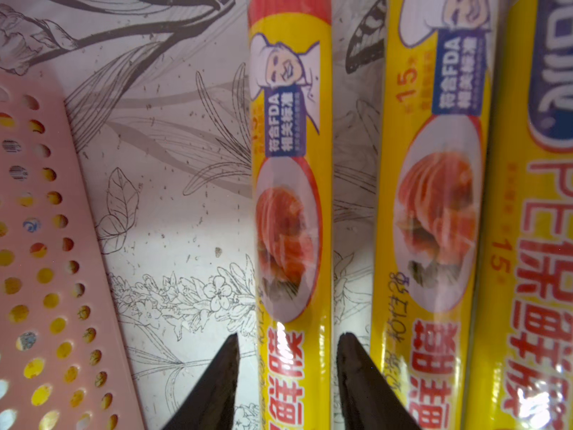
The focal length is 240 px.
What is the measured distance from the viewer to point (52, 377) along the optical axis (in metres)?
0.142

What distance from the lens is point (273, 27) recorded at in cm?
9.8

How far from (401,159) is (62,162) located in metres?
0.213

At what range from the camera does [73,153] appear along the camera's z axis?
0.581 ft

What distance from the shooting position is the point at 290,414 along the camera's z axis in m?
0.113

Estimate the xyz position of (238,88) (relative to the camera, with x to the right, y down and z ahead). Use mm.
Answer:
(-29, -71, 144)

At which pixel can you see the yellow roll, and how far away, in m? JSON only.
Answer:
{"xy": [291, 186], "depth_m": 0.103}

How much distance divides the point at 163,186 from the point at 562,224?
0.196 m

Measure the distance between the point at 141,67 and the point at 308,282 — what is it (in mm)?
167

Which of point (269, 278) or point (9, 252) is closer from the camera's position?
point (269, 278)

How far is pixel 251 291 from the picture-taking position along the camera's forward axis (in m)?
0.156

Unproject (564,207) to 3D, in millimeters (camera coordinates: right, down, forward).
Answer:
(93, -2, 79)

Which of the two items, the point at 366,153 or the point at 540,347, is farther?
the point at 366,153

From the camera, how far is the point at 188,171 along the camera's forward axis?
0.520 ft

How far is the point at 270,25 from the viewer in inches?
3.85

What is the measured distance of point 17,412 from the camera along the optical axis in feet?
0.417

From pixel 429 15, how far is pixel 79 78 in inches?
8.66
